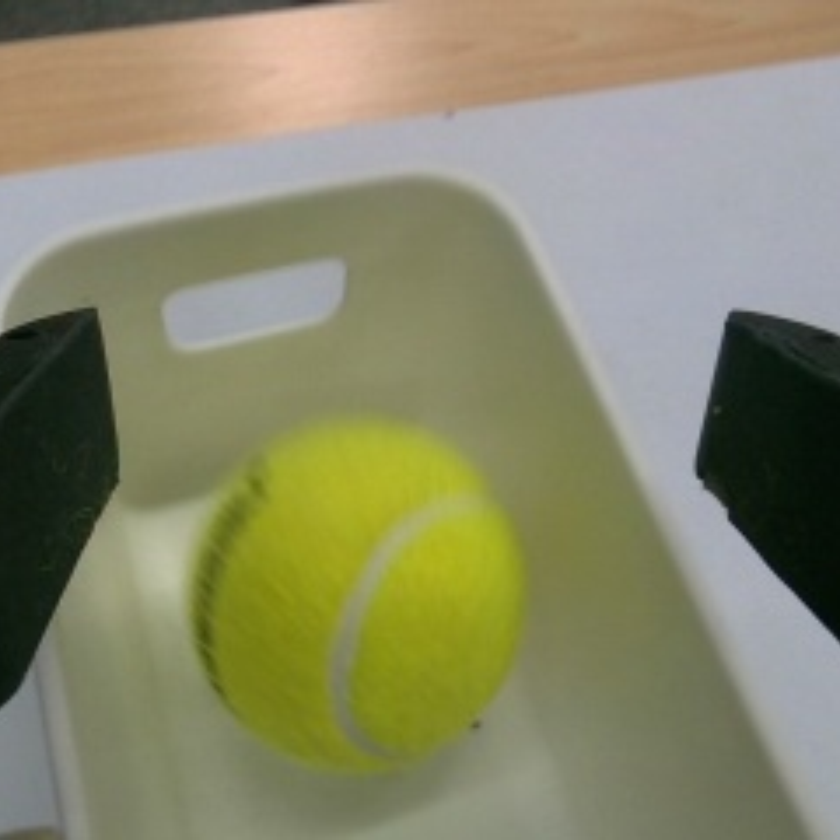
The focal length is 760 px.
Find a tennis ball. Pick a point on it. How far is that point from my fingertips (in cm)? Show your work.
Where the fingertips would meet: at (394, 387), depth ≈ 10.8 cm
Tennis ball: at (358, 593), depth ≈ 14.1 cm
Ahead = object depth − fingertip depth = 14.1 − 10.8 = 3.3 cm
Right of the fingertips ≈ -0.5 cm
Down from the fingertips ≈ 3.7 cm
Distance = √(ahead² + right² + down²) = √(3.3² + (-0.5)² + 3.7²) = 5.0 cm
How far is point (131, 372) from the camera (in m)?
0.18
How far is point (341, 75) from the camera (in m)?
0.34
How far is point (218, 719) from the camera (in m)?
0.19
